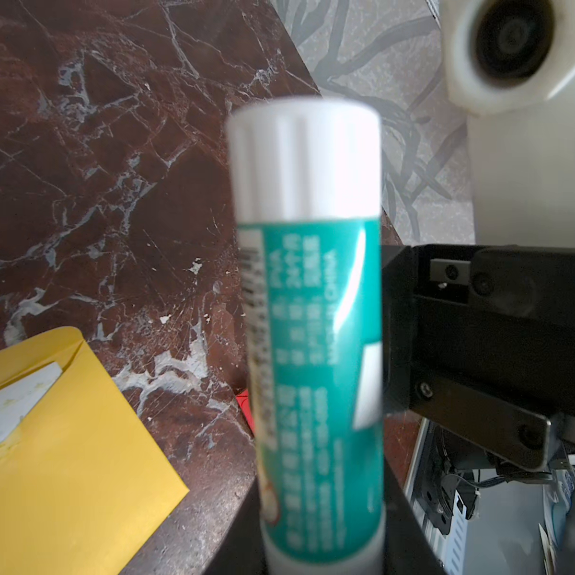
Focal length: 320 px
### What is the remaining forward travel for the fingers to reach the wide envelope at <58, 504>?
3.5 centimeters or so.

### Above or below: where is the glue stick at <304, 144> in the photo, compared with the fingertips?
The glue stick at <304, 144> appears above the fingertips in the photo.

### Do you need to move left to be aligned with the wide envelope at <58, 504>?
yep

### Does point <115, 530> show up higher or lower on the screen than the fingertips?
In the image, point <115, 530> appears lower than the fingertips.

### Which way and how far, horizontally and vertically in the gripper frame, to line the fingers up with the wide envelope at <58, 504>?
It's 13.4 centimeters to the left and 7.6 centimeters down in the gripper's frame.

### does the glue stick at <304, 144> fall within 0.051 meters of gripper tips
nope

